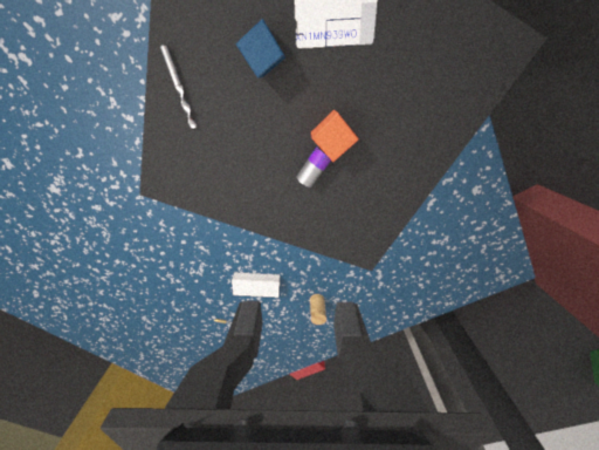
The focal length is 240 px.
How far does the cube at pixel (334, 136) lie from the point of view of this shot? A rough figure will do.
Approximately 28 cm.
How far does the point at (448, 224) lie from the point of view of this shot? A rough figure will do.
Approximately 39 cm.
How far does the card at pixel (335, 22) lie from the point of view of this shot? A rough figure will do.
Approximately 26 cm.
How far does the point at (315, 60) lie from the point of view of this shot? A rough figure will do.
Approximately 27 cm.
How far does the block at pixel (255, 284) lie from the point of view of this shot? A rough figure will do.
Approximately 43 cm.
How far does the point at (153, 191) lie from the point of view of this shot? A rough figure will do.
Approximately 36 cm.
